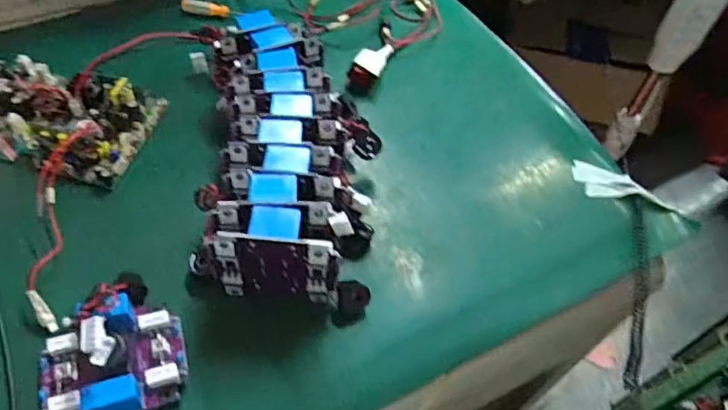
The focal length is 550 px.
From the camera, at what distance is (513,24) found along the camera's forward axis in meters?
1.75

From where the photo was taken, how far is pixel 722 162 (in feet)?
5.49

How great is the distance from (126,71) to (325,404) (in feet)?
1.52

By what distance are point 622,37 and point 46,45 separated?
1.39 metres

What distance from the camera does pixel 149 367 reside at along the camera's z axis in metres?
0.40

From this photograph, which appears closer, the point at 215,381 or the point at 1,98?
the point at 215,381

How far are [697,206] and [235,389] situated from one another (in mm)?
1619

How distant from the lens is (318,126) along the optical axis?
47.7 cm

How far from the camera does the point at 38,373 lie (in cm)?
39.1

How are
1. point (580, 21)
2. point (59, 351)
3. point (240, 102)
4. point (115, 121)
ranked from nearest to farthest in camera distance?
point (59, 351) < point (240, 102) < point (115, 121) < point (580, 21)

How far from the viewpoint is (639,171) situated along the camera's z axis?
1.90m

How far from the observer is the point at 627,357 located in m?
1.25

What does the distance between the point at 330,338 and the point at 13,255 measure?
277 mm

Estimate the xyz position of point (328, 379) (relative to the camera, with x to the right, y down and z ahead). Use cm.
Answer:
(-2.9, 14.0, 44.4)

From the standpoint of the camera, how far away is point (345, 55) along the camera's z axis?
0.65 meters

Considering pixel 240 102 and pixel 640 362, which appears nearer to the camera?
pixel 240 102

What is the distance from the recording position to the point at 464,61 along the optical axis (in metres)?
0.68

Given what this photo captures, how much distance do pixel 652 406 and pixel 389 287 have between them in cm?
38.6

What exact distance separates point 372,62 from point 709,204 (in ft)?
4.69

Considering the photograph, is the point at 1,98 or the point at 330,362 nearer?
the point at 330,362

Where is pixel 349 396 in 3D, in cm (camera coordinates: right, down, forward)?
(-1.3, 15.7, 45.5)

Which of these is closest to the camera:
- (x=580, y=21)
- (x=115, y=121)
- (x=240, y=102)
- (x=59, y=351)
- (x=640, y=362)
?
(x=59, y=351)

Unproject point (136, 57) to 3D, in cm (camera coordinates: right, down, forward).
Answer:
(-27.9, -18.0, 65.5)
